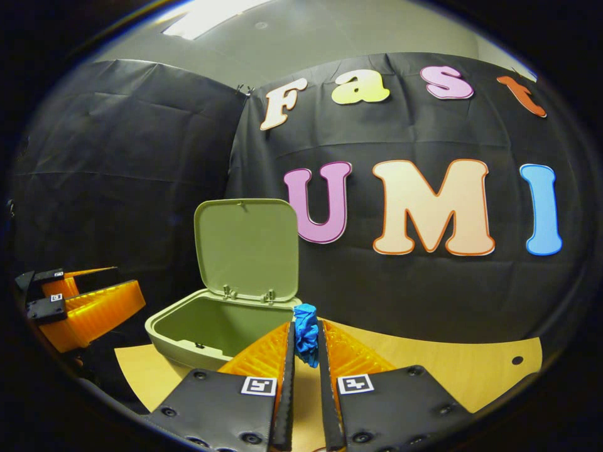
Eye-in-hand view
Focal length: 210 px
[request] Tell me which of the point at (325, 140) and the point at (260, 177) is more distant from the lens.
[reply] The point at (260, 177).
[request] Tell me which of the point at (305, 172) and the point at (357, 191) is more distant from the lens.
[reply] The point at (305, 172).
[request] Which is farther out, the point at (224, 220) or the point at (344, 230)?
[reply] The point at (344, 230).
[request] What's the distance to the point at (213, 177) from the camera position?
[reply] 35.7 in.
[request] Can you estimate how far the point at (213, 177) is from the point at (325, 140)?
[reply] 22.7 in.
